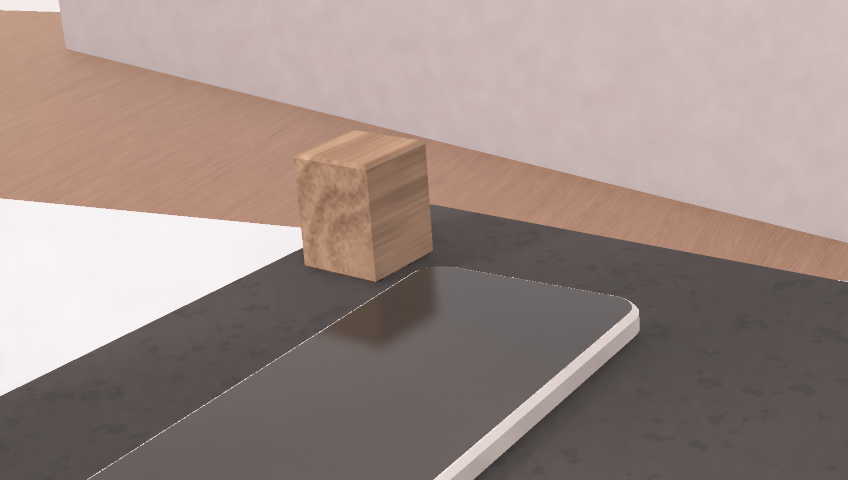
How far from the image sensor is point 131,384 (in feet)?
1.313

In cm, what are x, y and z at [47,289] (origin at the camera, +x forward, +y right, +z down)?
(47.3, -12.3, 1.6)

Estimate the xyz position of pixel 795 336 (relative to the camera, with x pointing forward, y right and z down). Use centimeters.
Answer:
(40.0, 10.3, 2.7)

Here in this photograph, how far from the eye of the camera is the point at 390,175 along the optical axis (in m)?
0.451

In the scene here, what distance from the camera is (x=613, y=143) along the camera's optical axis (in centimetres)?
336.6

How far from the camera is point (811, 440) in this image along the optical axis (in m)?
0.346

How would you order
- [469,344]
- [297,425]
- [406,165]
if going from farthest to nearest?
1. [406,165]
2. [469,344]
3. [297,425]

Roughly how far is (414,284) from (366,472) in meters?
0.110

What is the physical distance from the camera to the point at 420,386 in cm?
36.8

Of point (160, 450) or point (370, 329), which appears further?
point (370, 329)

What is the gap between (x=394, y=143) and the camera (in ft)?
1.513

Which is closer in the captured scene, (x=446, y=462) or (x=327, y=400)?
(x=446, y=462)

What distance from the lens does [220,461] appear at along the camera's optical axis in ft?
1.112

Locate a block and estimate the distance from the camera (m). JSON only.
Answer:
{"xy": [364, 205], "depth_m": 0.446}

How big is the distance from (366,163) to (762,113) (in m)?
2.696

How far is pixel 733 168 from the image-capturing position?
10.260 ft

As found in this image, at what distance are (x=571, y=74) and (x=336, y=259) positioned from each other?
298.9 centimetres

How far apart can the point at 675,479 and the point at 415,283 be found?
0.124 meters
